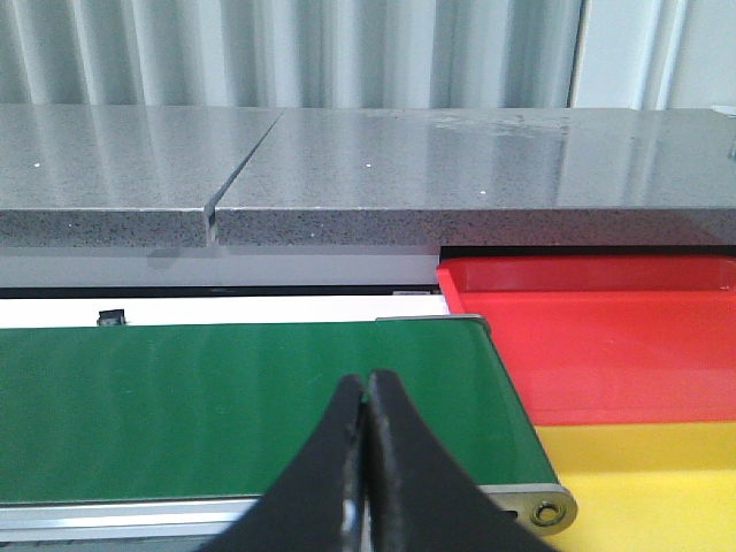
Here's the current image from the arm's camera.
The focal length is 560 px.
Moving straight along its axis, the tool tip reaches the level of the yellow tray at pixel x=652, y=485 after 177mm.
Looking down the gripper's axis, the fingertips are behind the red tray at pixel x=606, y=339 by 340mm.
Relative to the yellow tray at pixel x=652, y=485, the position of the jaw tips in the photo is higher.
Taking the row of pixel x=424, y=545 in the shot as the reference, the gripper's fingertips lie above it.
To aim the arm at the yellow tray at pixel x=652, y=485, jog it 168mm to the right and 175mm down.
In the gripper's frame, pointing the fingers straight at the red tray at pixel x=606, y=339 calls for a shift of 203mm to the right and 164mm down.
